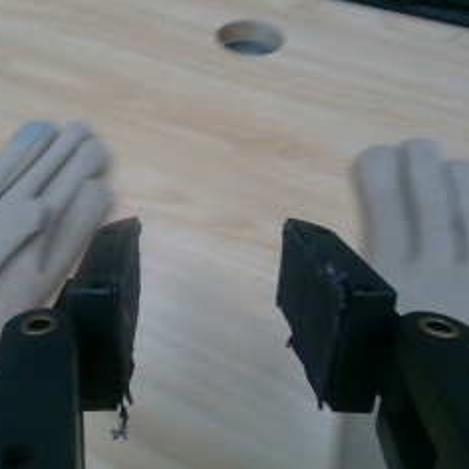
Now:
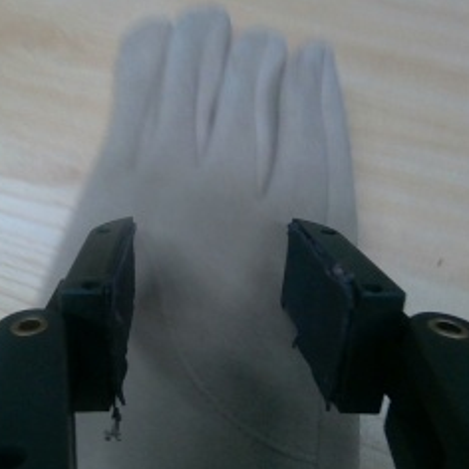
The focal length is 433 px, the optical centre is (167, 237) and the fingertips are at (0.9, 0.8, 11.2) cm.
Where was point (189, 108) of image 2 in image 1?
[433, 218]
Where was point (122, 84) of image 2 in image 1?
[370, 193]
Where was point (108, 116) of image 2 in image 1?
[357, 215]
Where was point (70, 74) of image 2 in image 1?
[319, 180]
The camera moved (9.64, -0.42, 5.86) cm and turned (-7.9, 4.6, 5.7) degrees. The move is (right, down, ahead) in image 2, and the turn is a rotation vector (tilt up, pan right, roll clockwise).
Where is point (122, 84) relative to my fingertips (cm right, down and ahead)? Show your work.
In image 1: (370, 193)
Lens distortion: small
Without the rotation = (370, 193) rotated by (7.9, -4.6, -5.7) degrees = (326, 116)
Parallax in x = 326 - 122 = 204 px
Pixels from centre = 326 - 167 = 159 px
Depth = (focal length × move right - pixels from centre × move ahead) / parallax = (433 × 9.64 - 159 × 5.86) / 204 = (4174.12 - 931.74) / 204 = 3242.38 / 204 = 15.9 cm
Right of the camera = (x - centre x) × depth / focal length = (122 - 167) × 15.9 / 433 = -1.7 cm
Down from the camera = (y - centre y) × depth / focal length = (84 - 237) × 15.9 / 433 = -5.6 cm
From the fingertips = (right, down, depth) - fingertips = (-1.7, -5.6, 15.9) - (0.9, 0.8, 11.2) = (-2.6, -6.4, 4.7) cm
Would closing now pinch that exact spot? no
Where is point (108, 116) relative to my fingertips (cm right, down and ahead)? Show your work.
In image 1: (357, 215)
Lens distortion: small
Without the rotation = (357, 215) rotated by (7.9, -4.6, -5.7) degrees = (314, 139)
Parallax in x = 314 - 108 = 206 px
Pixels from centre = 314 - 167 = 147 px
Depth = (focal length × move right - pixels from centre × move ahead) / parallax = (433 × 9.64 - 147 × 5.86) / 206 = (4174.12 - 861.42) / 206 = 3312.7 / 206 = 16.1 cm
Right of the camera = (x - centre x) × depth / focal length = (108 - 167) × 16.1 / 433 = -2.2 cm
Down from the camera = (y - centre y) × depth / focal length = (116 - 237) × 16.1 / 433 = -4.5 cm
From the fingertips = (right, down, depth) - fingertips = (-2.2, -4.5, 16.1) - (0.9, 0.8, 11.2) = (-3.1, -5.3, 4.9) cm
Would closing now pinch that exact spot? no
